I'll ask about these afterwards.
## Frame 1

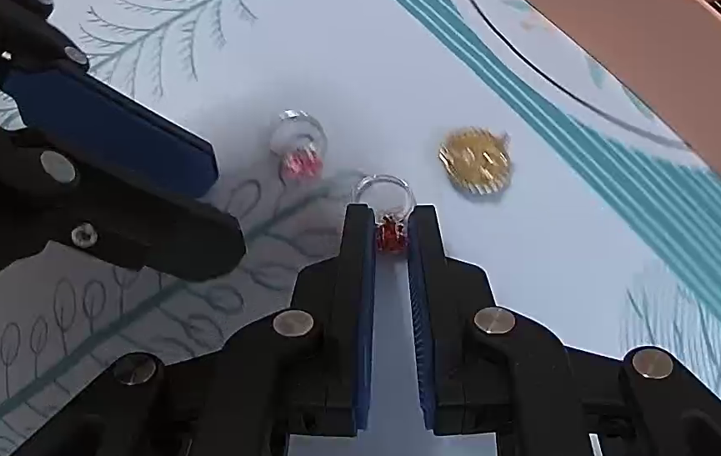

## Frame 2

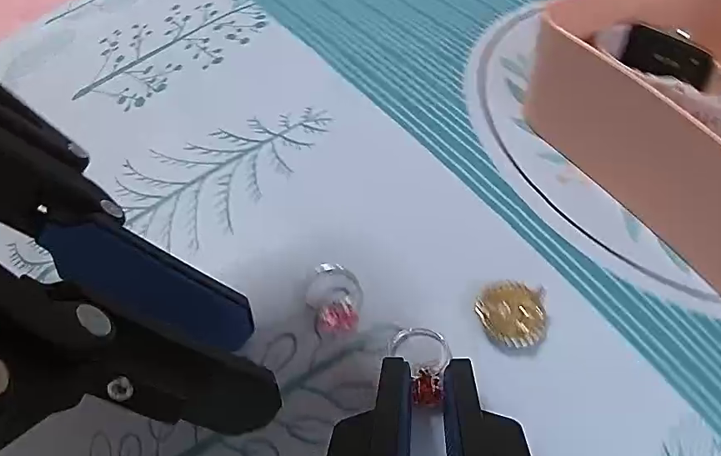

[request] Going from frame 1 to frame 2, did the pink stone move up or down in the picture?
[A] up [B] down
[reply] B
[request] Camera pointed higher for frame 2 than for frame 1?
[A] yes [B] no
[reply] A
